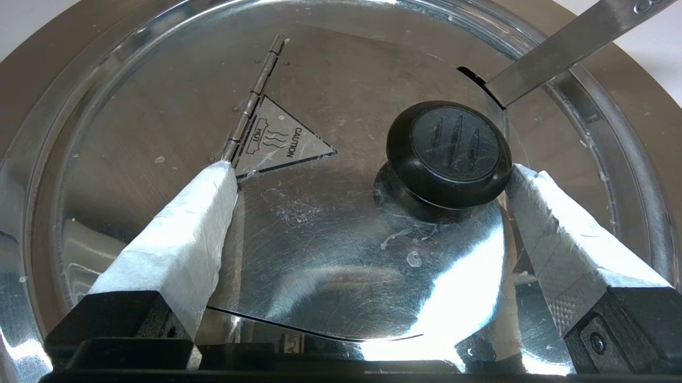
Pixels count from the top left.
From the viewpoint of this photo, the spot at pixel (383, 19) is 17.2 cm away.
